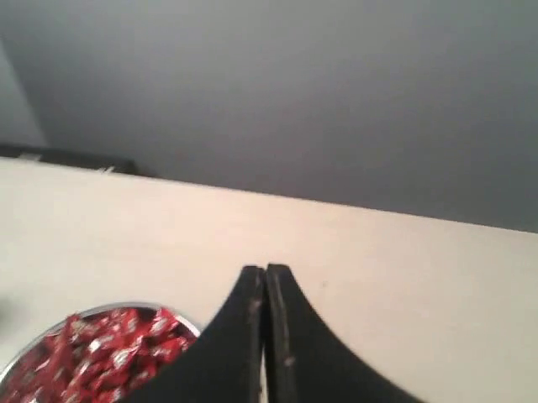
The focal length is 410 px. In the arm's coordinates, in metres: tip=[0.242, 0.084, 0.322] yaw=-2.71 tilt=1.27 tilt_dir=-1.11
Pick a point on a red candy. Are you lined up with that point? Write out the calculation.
Red candy: at (102, 356)
Where the gripper would land if it went straight down: below the image
Offset right in the image ≈ -0.195 m
Offset up in the image ≈ 0.166 m
Image right, in the arm's axes = (cos(yaw), sin(yaw)) = (cos(-2.71), sin(-2.71)) = (-0.908, -0.418)
Image up, in the arm's axes = (-sin(yaw), cos(yaw)) = (0.418, -0.908)
Move = offset right · image right + offset up · image up = -0.195 · (-0.908, -0.418) + 0.166 · (0.418, -0.908) = (0.246, -0.069) m
Goal = tip + move = (0.242, 0.084) + (0.246, -0.069) = (0.488, 0.015) m
Length of the move = √(0.246² + (-0.069)²) = 0.255 m
Lined up (within 0.02 m)? 0.255 ≥ 0.02, so no
